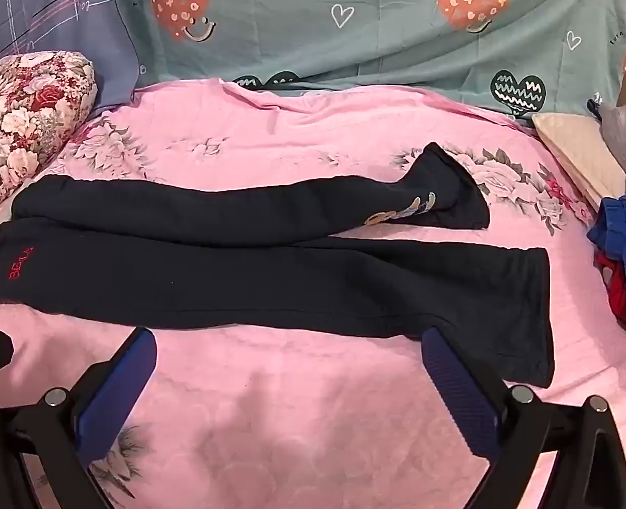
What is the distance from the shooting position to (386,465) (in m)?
0.156

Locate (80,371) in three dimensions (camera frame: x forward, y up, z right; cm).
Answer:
(18.5, -9.4, -17.6)

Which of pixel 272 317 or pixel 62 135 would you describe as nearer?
pixel 272 317

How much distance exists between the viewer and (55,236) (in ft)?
0.902

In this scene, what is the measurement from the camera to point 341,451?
6.43 inches

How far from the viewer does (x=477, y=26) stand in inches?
17.53

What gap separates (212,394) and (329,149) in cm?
35.2

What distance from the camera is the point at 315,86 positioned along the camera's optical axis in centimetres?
55.3

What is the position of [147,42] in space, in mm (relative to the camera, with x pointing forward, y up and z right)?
(539, 487, -375)

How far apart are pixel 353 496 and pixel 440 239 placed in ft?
0.838

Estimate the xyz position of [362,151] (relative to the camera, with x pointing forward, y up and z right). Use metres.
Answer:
(0.428, 0.143, 0.071)

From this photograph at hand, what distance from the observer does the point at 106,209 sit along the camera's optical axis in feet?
0.929

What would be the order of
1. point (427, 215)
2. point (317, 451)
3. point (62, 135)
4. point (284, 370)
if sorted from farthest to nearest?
point (62, 135) → point (427, 215) → point (284, 370) → point (317, 451)

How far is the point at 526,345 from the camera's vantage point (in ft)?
0.665

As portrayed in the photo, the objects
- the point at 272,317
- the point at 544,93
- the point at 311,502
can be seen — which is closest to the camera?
the point at 311,502

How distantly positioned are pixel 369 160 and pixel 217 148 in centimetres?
21.6

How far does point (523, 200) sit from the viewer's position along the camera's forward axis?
1.222 ft

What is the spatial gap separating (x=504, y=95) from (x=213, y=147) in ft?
2.037

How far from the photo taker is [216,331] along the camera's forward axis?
22.7 centimetres

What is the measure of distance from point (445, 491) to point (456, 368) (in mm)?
125

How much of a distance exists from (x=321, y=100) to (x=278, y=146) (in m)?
0.156

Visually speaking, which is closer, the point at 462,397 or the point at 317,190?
the point at 462,397

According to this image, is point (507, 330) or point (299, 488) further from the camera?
point (507, 330)
